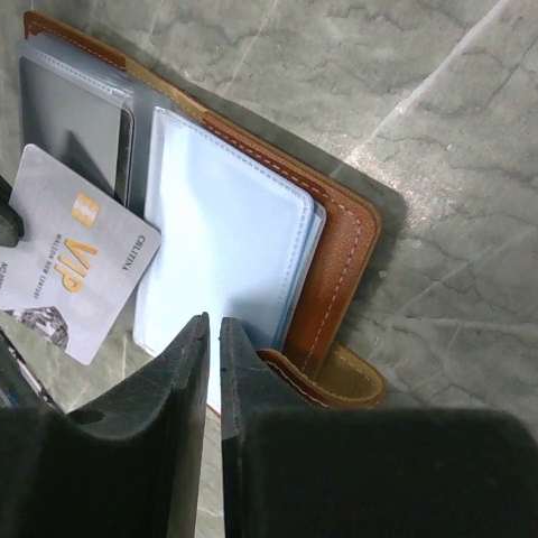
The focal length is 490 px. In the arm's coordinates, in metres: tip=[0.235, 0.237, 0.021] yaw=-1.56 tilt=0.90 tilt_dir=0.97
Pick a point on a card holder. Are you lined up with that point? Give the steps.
Card holder: at (331, 376)
Spot straight below the gripper: (240, 315)
Offset right in the picture ≈ 0.039 m
Offset up in the picture ≈ -0.001 m
Picture right, in the arm's axes = (cos(yaw), sin(yaw)) = (cos(-1.56), sin(-1.56)) = (0.011, -1.000)
Picture up, in the arm's axes = (-sin(yaw), cos(yaw)) = (1.000, 0.011)
Move = offset right × picture right + offset up × picture up = 0.039 × (0.011, -1.000) + (-0.001) × (1.000, 0.011) = (-0.001, -0.039) m
New position = tip + move = (0.235, 0.237) + (-0.001, -0.039) = (0.234, 0.198) m
Length of the move = √((-0.001)² + (-0.039)²) = 0.039 m
Lined up (within 0.02 m)? 0.039 ≥ 0.02, so no
